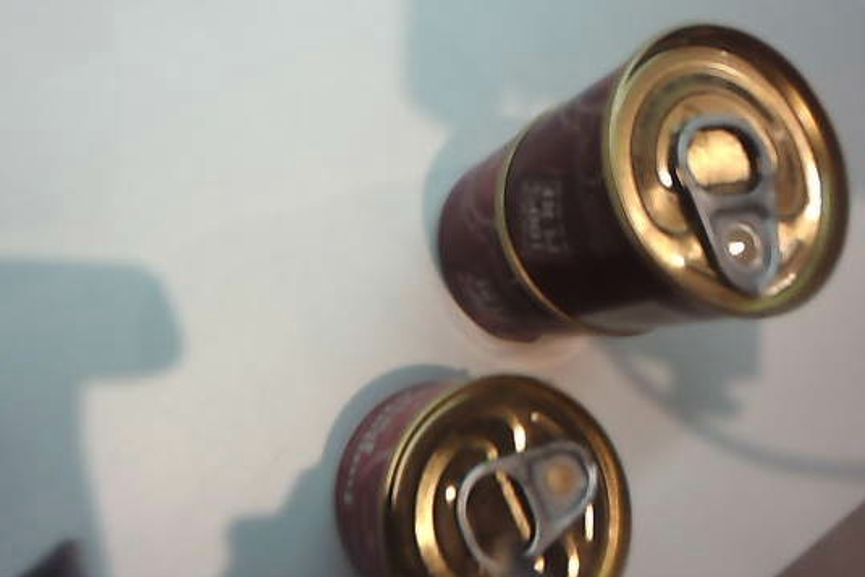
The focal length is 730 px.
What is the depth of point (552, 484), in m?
0.15
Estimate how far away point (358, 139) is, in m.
0.19
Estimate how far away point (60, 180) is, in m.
0.17
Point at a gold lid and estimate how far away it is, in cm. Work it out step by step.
Pixel: (726, 178)
Endpoints: (658, 38), (791, 304)
Apparent span = sqrt((791 - 658)^2 + (304 - 38)^2) = 297 px
True span ≈ 5.3 cm
Depth = focal length * true span / apparent span = 730 * 5.3 / 297 = 13.0 cm
